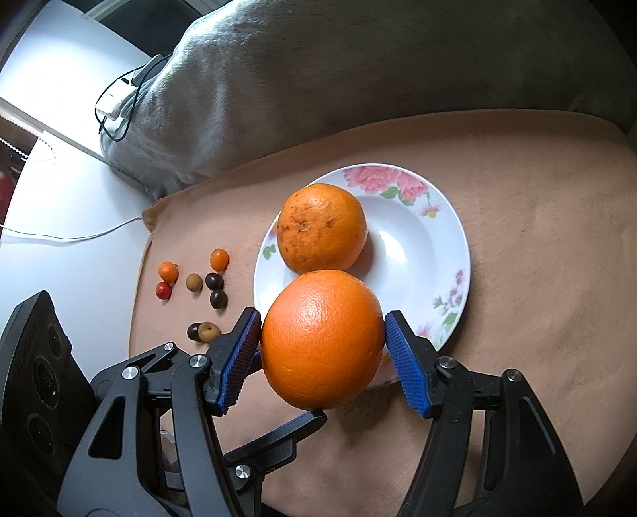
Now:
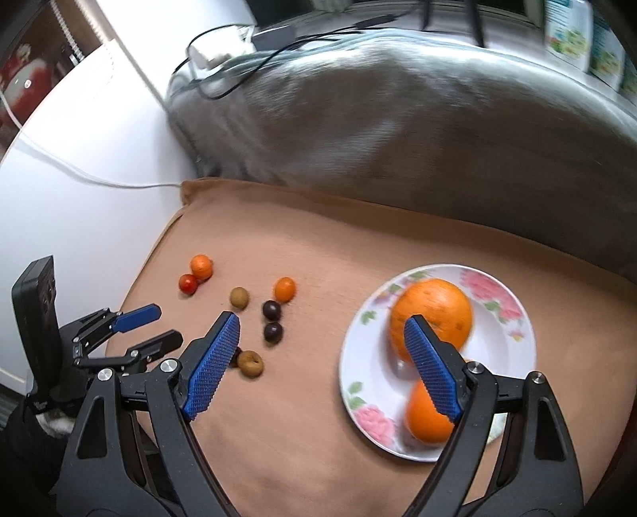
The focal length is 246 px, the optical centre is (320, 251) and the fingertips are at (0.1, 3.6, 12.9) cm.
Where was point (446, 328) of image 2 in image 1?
[312, 226]
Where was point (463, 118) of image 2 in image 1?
[256, 46]
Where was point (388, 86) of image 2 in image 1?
[202, 63]
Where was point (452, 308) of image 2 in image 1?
[319, 204]
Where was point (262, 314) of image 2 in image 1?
[208, 287]
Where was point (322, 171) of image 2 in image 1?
[211, 151]
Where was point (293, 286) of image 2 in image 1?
[224, 254]
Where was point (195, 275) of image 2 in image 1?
[165, 280]
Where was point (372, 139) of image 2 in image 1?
[219, 107]
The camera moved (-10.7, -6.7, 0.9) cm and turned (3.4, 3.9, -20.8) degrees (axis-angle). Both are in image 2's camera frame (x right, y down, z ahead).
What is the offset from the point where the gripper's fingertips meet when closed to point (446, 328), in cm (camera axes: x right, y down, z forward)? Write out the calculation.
Same point in image 1: (312, 226)
Lens distortion: too large to triangulate
Estimated depth ~ 15.9 cm
Right of the camera ~ 9.4 cm
Down from the camera ~ 5.8 cm
From the fingertips = (right, down, depth) - fingertips = (9.4, 5.8, 15.9) - (0.1, 3.6, 12.9) = (9.3, 2.2, 3.0) cm
Between the fingers? no
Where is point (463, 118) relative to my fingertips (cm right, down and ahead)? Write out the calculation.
Same point in image 1: (256, 46)
Lens distortion: too large to triangulate
Estimated depth ~ 14.0 cm
Right of the camera ~ 10.6 cm
Down from the camera ~ -9.9 cm
From the fingertips = (right, down, depth) - fingertips = (10.6, -9.9, 14.0) - (0.1, 3.6, 12.9) = (10.5, -13.5, 1.1) cm
Between the fingers? no
